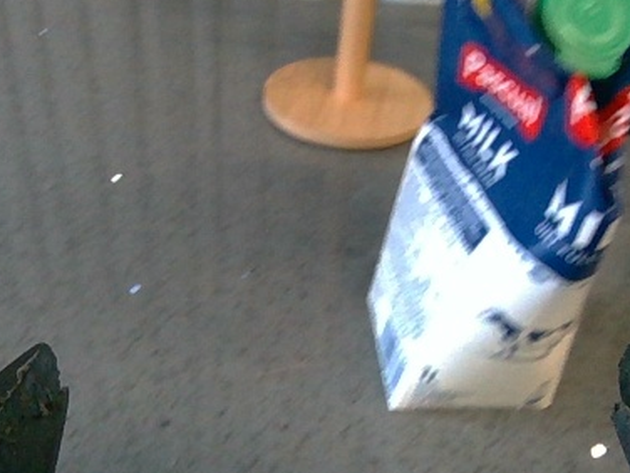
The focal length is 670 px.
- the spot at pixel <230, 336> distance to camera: 33.0 cm
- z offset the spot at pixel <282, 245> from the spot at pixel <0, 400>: 30.7 cm
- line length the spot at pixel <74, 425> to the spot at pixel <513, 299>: 18.6 cm
